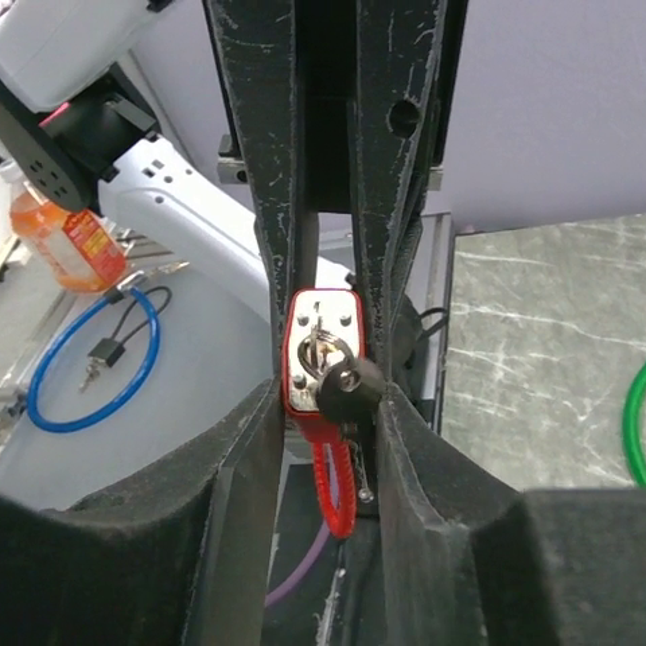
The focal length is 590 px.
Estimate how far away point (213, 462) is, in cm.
9.0
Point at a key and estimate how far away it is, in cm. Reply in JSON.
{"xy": [354, 386], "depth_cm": 12.7}
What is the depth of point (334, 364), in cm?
13.0
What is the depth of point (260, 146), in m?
0.15
